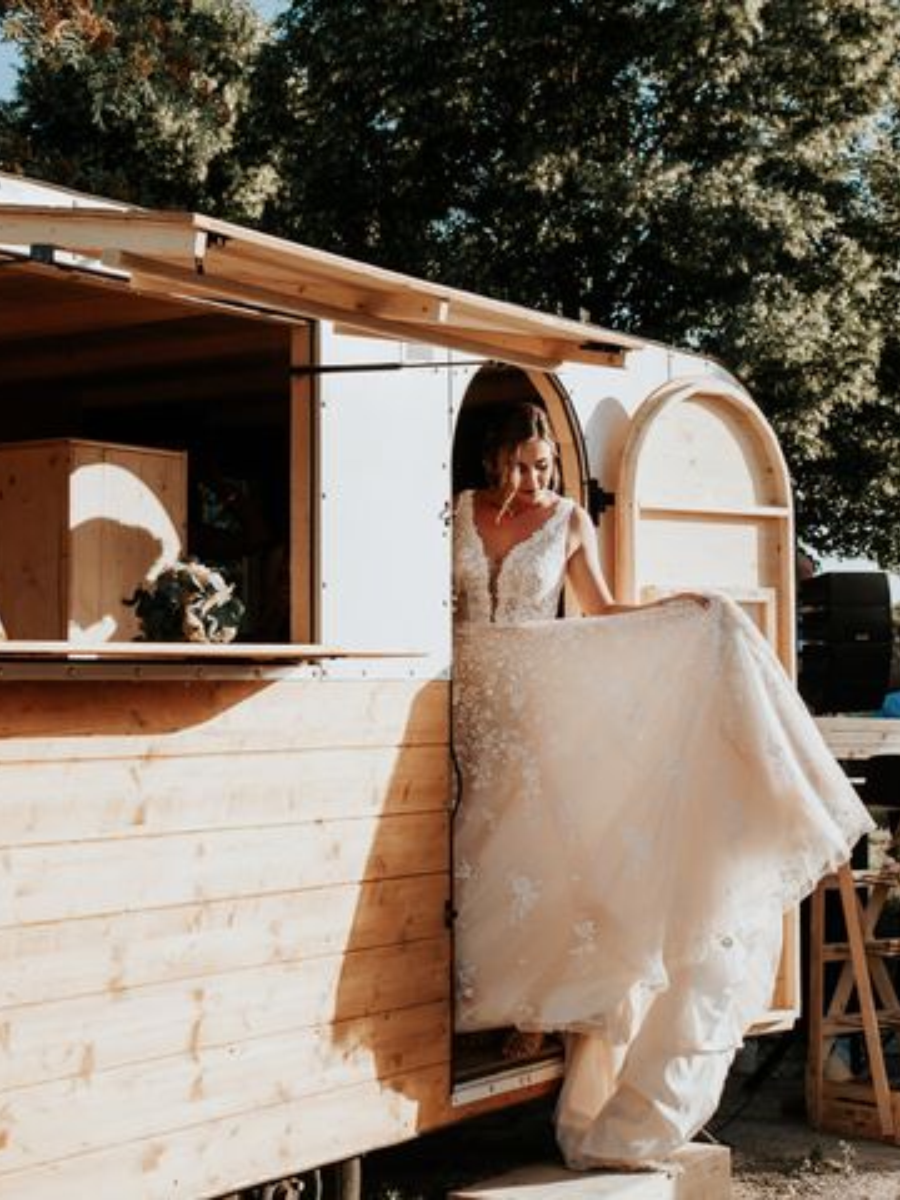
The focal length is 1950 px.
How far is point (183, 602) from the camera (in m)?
4.766
